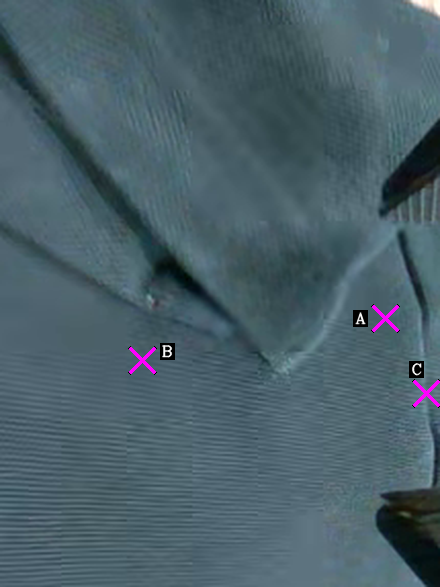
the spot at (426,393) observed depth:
153 mm
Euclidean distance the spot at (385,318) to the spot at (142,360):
57 mm
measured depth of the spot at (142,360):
111 mm
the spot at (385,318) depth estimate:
142 mm
